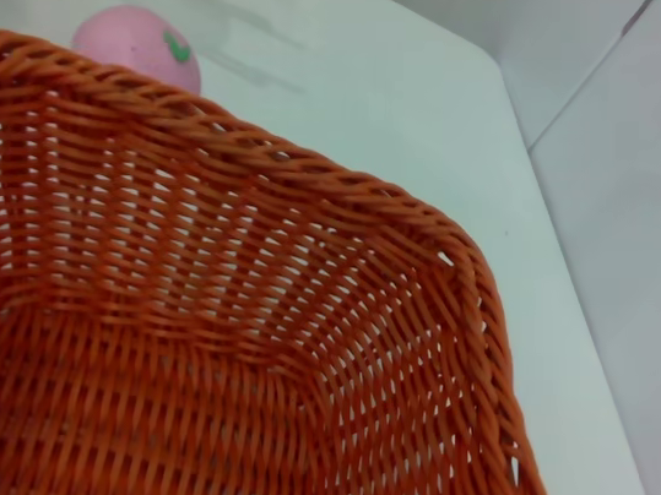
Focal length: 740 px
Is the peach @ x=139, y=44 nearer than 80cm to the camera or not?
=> yes
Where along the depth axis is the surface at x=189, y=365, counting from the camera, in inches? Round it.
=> I'd say 11in.
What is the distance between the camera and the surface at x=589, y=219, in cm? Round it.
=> Roughly 46cm.
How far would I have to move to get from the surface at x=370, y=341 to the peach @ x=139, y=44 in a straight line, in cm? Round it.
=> I get 16cm.
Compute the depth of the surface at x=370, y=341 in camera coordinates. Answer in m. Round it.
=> 0.27m or so.
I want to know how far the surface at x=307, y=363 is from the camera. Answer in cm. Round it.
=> Estimated at 30cm.
